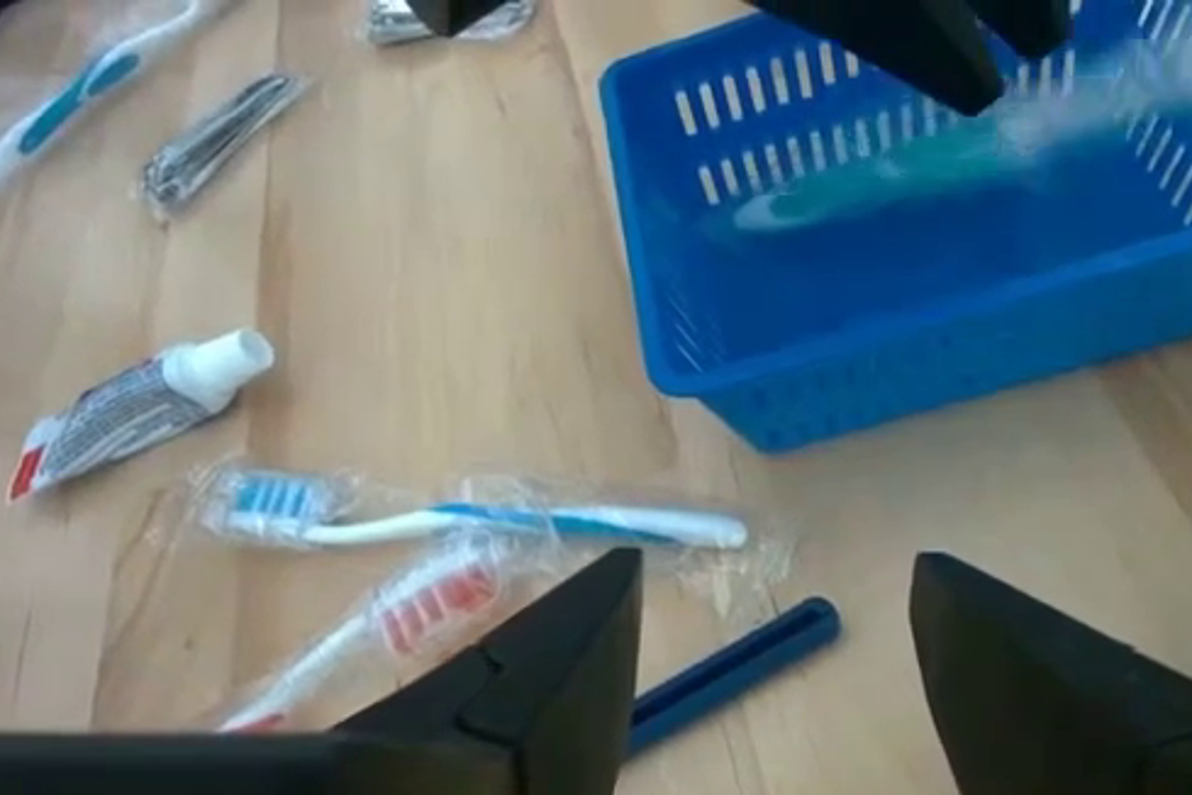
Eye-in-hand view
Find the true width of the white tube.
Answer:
1.0 in
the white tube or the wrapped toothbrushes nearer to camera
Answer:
The wrapped toothbrushes
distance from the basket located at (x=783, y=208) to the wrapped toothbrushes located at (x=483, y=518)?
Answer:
5.1 in
